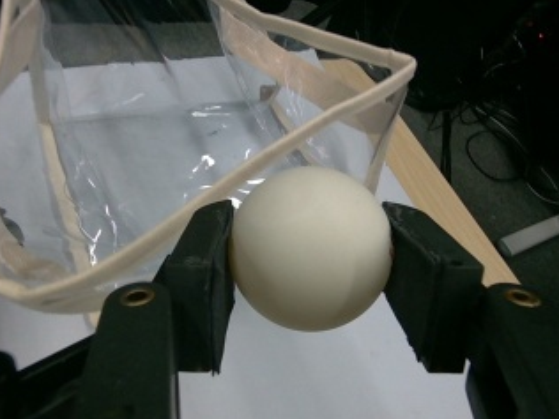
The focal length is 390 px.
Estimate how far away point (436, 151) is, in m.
1.500
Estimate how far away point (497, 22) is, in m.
1.280
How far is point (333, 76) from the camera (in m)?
0.273
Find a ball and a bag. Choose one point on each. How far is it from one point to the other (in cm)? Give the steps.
Ball: at (310, 244), depth: about 8.0 cm
Bag: at (108, 144), depth: about 36.6 cm
Gap across the image: about 18.0 cm
Depth gap = 36.6 - 8.0 = 28.6 cm
Distance = sqrt(gap across the image^2 + depth gap^2) = sqrt(18.0^2 + 28.6^2) = 33.8 cm
